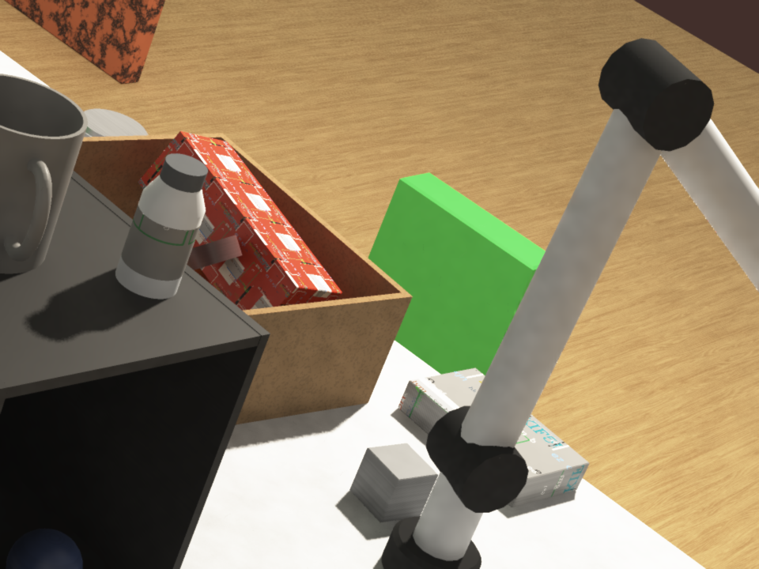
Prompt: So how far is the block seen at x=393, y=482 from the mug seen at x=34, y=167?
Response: Around 0.5 m.

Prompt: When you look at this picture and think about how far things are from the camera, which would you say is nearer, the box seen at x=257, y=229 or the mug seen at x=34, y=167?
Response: The mug.

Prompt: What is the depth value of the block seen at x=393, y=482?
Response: Around 1.7 m.

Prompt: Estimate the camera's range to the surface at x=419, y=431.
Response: Around 1.9 m.

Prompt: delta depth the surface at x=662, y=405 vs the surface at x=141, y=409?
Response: Around 2.7 m.

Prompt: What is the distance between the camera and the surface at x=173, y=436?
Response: Around 1.5 m.

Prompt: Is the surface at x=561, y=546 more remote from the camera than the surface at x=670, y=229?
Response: No.

